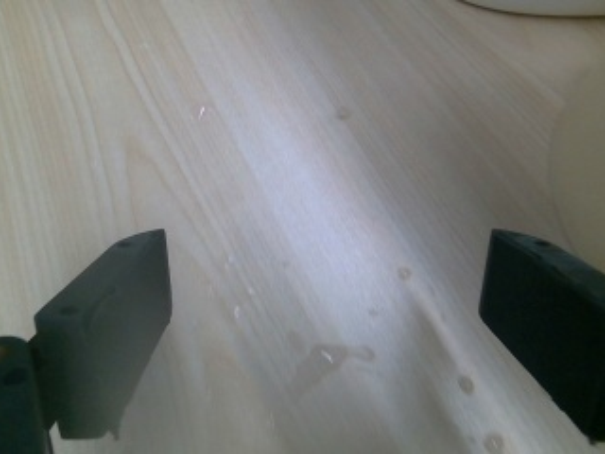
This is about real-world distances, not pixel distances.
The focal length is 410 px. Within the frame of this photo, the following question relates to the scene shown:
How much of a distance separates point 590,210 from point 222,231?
121 mm

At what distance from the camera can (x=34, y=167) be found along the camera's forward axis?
0.496 ft

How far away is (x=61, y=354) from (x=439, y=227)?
0.385 ft

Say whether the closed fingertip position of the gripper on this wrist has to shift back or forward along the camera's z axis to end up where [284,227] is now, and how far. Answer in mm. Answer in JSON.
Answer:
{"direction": "forward", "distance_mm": 29}

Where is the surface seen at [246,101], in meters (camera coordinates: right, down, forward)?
(-0.023, -0.051, 0.165)

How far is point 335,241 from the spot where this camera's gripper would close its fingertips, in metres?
0.028

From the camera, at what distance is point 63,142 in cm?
15.6

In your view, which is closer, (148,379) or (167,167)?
(148,379)

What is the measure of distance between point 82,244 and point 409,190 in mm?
116

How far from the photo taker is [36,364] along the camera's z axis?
6.2 centimetres

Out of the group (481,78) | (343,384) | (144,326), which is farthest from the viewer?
(481,78)

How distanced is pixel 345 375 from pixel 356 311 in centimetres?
2.0

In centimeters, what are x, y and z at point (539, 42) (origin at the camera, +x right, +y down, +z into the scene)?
(10.2, -7.9, 17.8)

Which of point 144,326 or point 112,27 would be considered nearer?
point 144,326

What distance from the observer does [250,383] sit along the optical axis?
0.396ft

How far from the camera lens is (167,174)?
150 millimetres

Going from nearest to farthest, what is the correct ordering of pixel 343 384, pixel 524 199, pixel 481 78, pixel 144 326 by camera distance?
1. pixel 144 326
2. pixel 343 384
3. pixel 524 199
4. pixel 481 78

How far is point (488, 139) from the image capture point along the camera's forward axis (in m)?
0.157

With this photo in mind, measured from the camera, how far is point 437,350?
0.410 ft

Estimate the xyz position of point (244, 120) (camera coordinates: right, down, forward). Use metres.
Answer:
(-0.023, -0.042, 0.161)

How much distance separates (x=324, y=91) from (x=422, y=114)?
4.0 cm

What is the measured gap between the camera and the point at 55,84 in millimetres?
168

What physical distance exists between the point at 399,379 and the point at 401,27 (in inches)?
5.79

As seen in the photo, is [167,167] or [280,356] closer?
[280,356]

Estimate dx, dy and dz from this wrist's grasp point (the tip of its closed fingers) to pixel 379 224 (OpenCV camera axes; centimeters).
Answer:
(2.1, -0.7, 3.0)

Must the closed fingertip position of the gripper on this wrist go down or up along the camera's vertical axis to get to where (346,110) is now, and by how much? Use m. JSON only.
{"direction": "up", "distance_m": 0.052}

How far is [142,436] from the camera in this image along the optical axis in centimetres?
11.5
